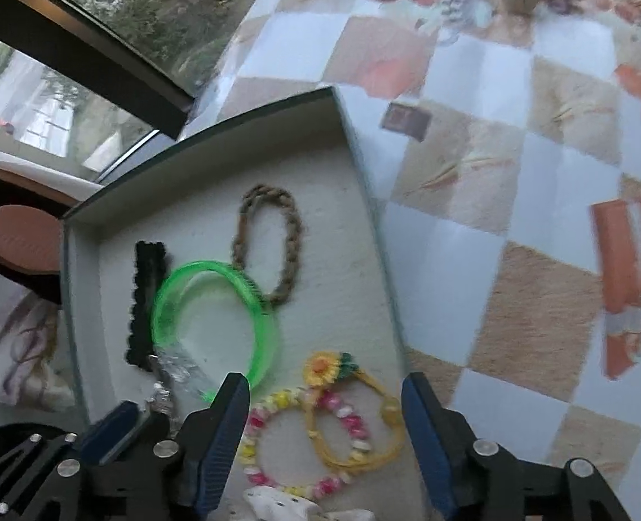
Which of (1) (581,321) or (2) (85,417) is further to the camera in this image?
(2) (85,417)

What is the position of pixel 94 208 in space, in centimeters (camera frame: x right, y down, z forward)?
(-15.9, -4.0, 20.6)

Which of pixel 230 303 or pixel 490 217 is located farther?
pixel 230 303

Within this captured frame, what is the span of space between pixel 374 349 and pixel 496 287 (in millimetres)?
68

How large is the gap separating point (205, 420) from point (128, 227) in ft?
0.614

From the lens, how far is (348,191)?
179 mm

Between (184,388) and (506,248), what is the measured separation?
7.36 inches

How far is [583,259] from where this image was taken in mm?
142

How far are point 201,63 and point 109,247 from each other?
1.690 metres

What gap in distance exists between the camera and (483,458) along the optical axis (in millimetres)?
66

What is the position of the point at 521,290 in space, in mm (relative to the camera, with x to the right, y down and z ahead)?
(99, 13, 150)

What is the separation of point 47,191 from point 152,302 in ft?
1.361

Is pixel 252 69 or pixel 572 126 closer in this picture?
pixel 572 126

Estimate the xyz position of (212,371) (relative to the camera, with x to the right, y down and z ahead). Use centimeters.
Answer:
(-6.3, 6.3, 18.6)

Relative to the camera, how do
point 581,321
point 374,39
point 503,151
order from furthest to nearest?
point 374,39, point 503,151, point 581,321

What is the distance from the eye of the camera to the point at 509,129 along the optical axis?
16.3 cm

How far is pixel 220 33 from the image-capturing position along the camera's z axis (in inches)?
59.91

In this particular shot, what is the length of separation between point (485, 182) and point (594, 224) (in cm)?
6.6

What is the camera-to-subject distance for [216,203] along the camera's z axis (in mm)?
200

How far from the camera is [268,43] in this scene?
21.7 centimetres

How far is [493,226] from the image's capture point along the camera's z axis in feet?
0.522

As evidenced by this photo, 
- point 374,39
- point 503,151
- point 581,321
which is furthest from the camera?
point 374,39

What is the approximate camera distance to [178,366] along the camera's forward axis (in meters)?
0.178
